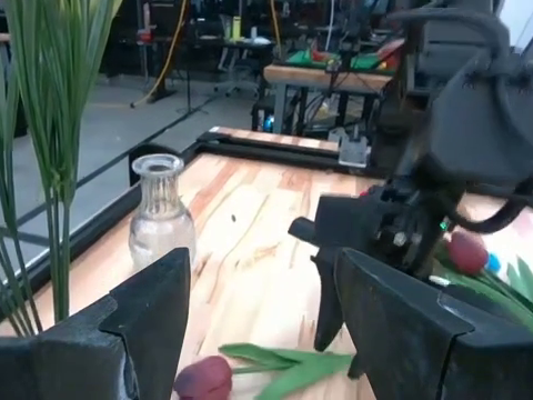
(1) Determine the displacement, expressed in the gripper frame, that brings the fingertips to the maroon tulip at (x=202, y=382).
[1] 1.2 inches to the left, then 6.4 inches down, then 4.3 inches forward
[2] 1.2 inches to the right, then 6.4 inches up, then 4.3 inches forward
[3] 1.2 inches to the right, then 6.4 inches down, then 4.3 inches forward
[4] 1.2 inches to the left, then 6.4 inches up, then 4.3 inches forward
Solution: 1
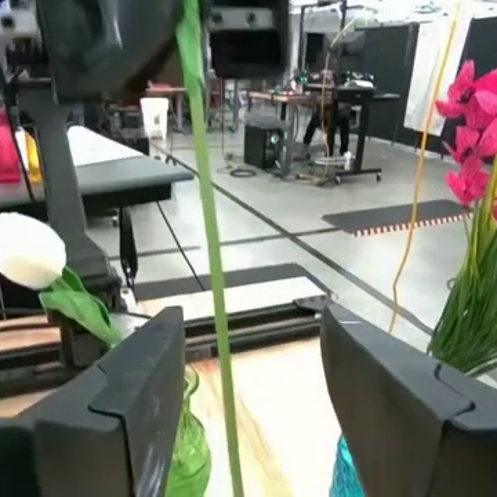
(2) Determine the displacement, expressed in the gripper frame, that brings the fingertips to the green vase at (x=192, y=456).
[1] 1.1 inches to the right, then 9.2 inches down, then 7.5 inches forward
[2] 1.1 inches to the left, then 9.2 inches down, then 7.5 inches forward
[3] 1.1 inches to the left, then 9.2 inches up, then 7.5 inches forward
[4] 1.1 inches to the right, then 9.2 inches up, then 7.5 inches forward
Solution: 2
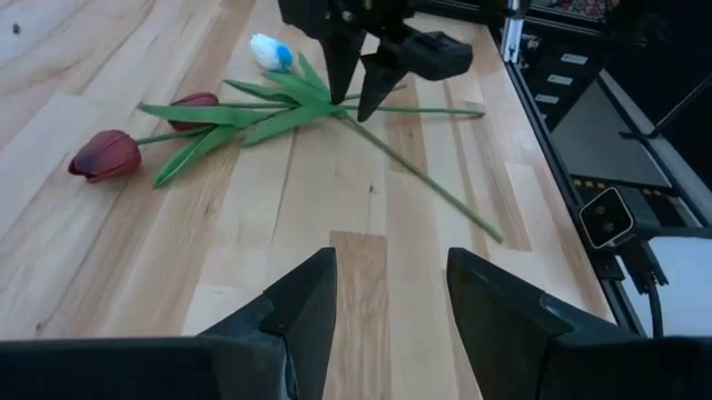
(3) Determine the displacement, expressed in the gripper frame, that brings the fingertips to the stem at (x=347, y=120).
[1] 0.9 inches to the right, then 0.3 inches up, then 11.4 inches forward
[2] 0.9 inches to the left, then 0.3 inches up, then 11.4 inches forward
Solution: 2
